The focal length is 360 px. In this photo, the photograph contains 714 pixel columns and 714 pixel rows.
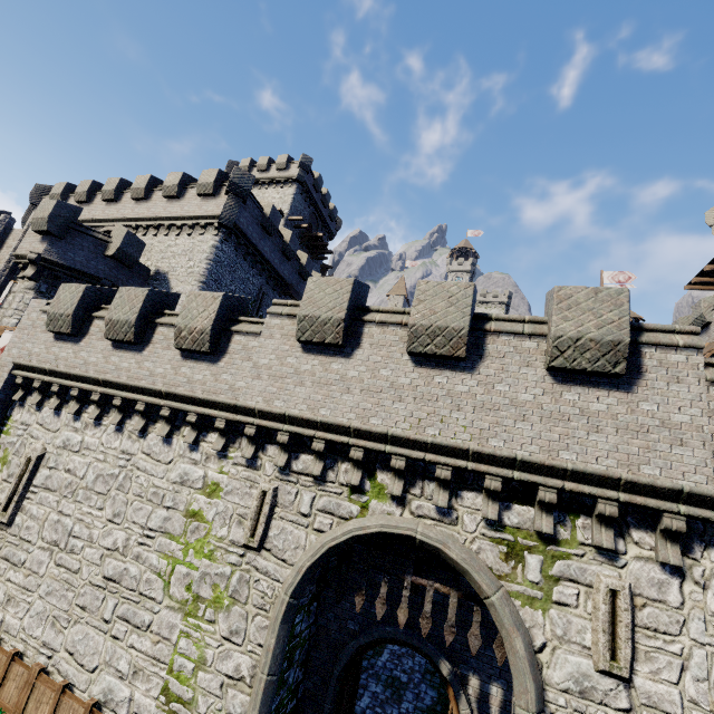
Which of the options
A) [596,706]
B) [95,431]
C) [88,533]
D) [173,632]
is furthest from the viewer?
[95,431]

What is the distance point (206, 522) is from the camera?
9234 mm

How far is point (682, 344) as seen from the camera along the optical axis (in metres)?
7.01

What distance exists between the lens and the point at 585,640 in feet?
20.8

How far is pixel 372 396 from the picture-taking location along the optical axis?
28.1 feet

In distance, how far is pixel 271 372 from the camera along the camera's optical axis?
31.6 feet

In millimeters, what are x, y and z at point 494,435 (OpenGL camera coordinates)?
(2890, -1650, -7488)

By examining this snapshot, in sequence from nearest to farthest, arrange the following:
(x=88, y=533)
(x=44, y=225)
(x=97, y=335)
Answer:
(x=88, y=533) < (x=97, y=335) < (x=44, y=225)

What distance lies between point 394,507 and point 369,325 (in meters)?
4.41

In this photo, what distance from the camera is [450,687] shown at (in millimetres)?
8664

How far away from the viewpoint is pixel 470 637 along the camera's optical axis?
288 inches

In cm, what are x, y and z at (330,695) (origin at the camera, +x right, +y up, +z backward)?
(-66, -858, -905)

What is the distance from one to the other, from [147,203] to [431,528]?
27646 mm

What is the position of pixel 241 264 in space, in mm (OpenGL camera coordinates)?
(-7808, 6224, -24141)

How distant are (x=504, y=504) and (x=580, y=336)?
378 cm

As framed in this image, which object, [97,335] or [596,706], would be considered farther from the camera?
[97,335]

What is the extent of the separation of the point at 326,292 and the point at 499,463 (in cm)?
576

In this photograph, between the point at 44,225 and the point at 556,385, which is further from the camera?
the point at 44,225

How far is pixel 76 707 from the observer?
8.37 meters

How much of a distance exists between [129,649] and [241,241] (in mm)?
20920

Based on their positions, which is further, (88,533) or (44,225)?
(44,225)

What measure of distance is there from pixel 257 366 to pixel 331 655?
26.3 feet

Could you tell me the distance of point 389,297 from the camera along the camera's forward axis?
7062 cm
